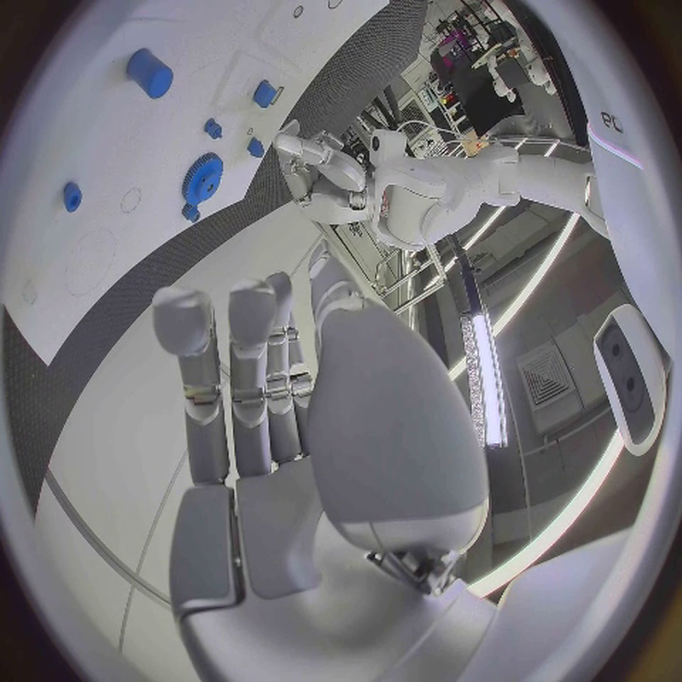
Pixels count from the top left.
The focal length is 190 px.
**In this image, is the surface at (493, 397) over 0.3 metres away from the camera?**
Yep.

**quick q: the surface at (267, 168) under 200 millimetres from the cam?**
Nope.

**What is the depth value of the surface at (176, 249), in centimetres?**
Approx. 26 centimetres.

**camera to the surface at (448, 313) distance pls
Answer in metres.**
Approx. 2.71 metres.

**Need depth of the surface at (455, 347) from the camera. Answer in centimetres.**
Approx. 247 centimetres.

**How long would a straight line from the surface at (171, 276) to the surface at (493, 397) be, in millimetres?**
Approx. 882 millimetres.

